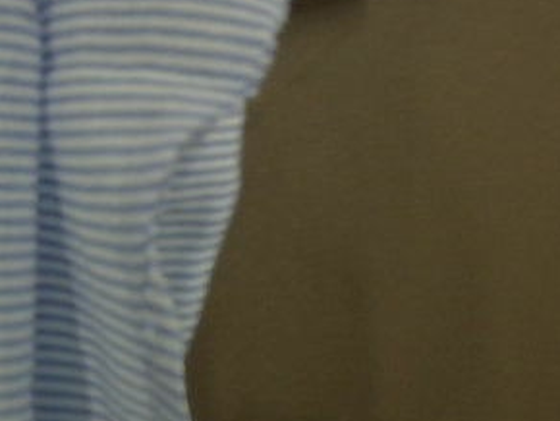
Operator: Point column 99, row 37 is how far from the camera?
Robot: Roughly 141 mm
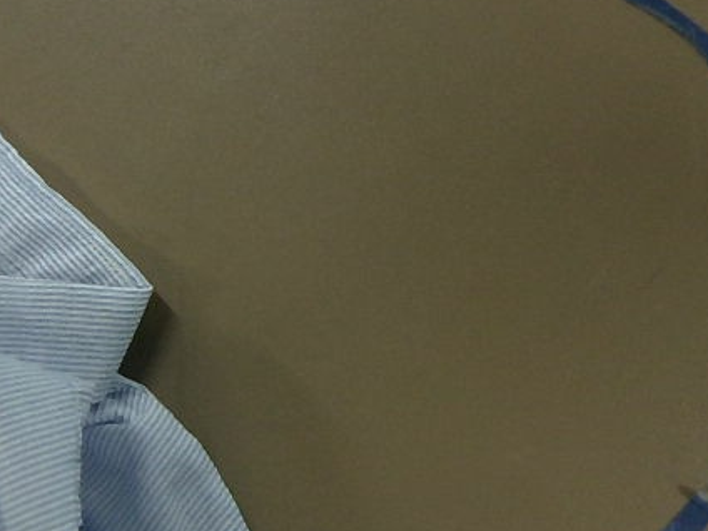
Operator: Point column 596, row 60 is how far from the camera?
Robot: Roughly 295 mm
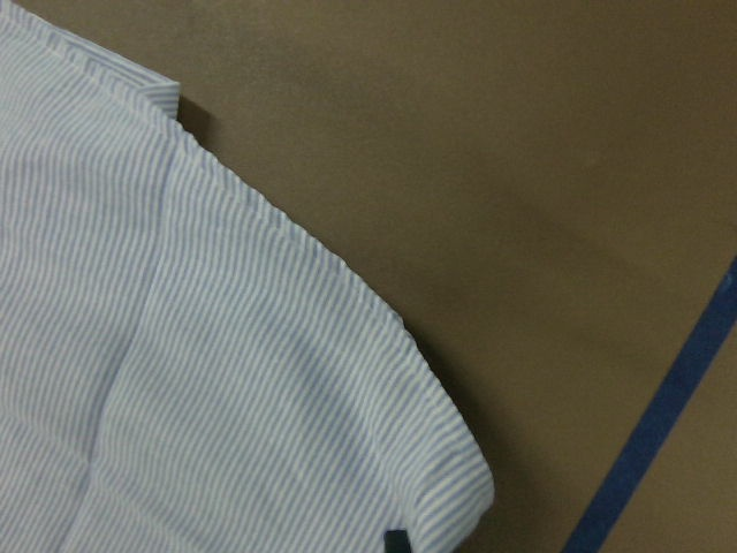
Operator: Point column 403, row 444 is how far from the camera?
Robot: Roughly 157 mm
